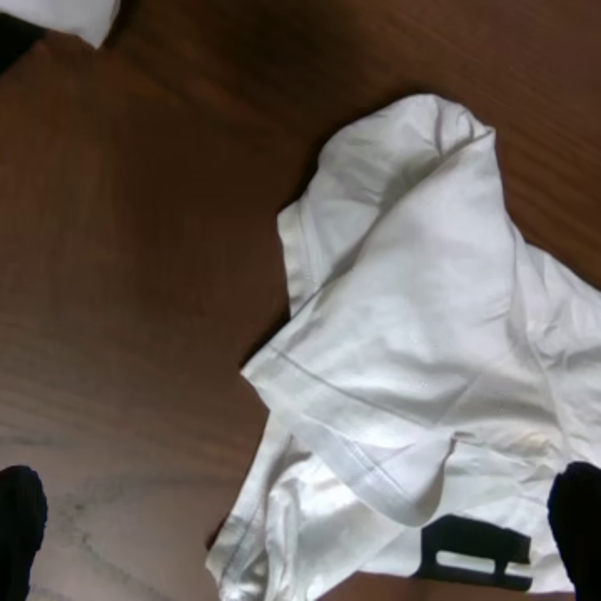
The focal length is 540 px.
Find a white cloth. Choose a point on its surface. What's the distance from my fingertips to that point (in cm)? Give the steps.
Where the fingertips would meet: at (295, 494), depth ≈ 9.5 cm
White cloth: at (456, 373), depth ≈ 31.5 cm
Ahead = object depth − fingertip depth = 31.5 − 9.5 = 22.0 cm
Right of the fingertips ≈ 9.1 cm
Down from the fingertips ≈ 0.7 cm
Distance = √(ahead² + right² + down²) = √(22.0² + 9.1² + 0.7²) = 23.8 cm
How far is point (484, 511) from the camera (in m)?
0.332
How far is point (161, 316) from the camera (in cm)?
28.2
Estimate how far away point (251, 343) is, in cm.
29.7
